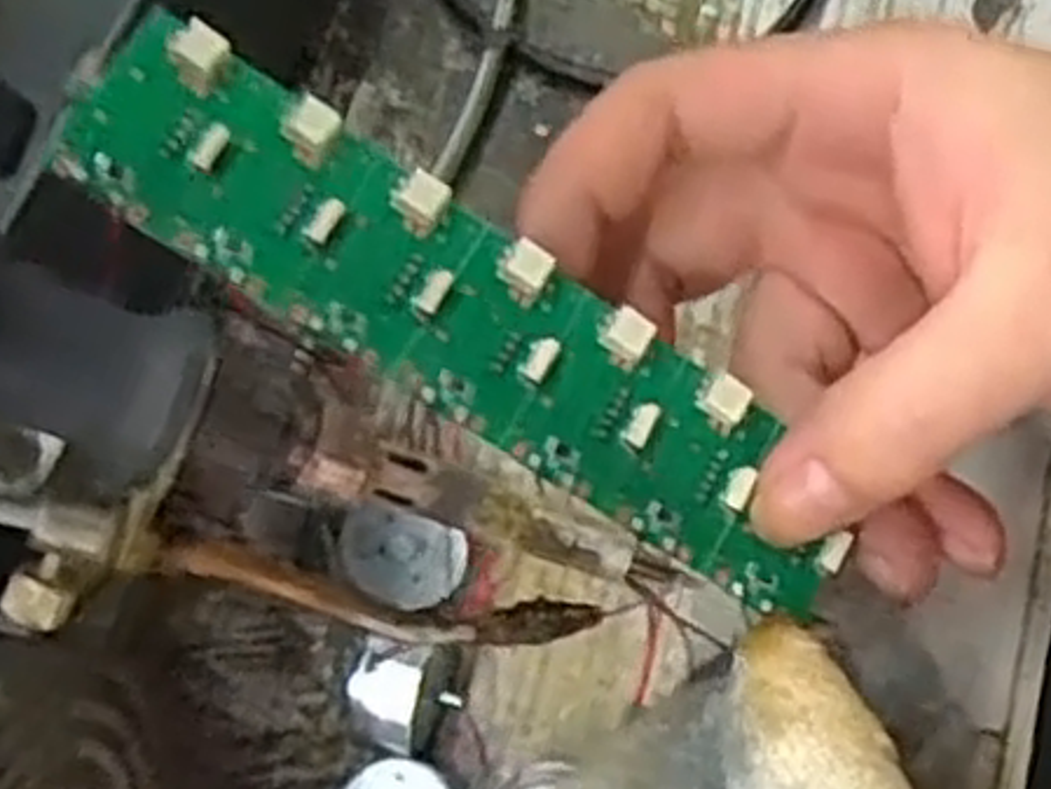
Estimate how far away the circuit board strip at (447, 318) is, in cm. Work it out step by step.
Edge pixels: (89, 76), (835, 570)
Physical size: about 14.3 cm
Size in pixels = sqrt((835 - 89)^2 + (570 - 76)^2) = 895 px
Focal length: about 1490 px
Depth = focal length * physical size / size in pixels = 1490 * 14.3 / 895 = 23.8 cm
